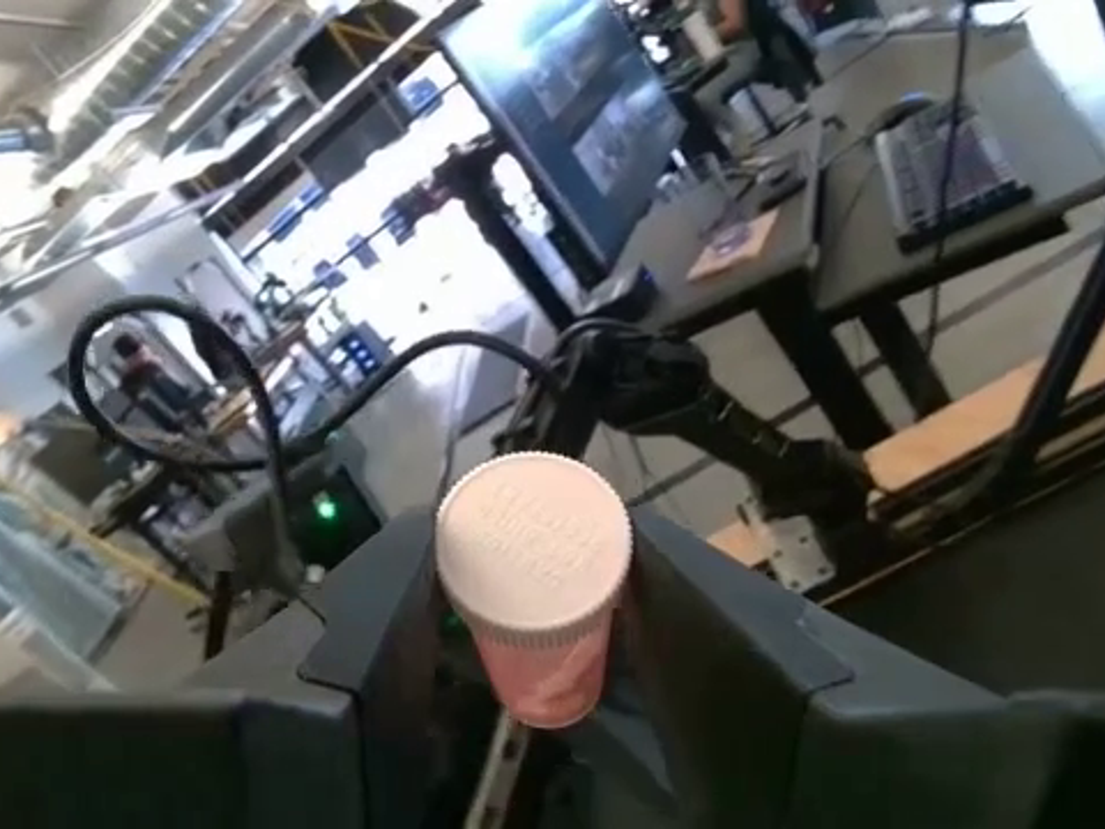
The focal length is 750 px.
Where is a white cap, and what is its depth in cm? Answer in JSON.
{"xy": [532, 528], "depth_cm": 9.9}
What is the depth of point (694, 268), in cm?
118.4
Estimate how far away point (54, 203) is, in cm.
493.7
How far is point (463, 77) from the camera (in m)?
1.005
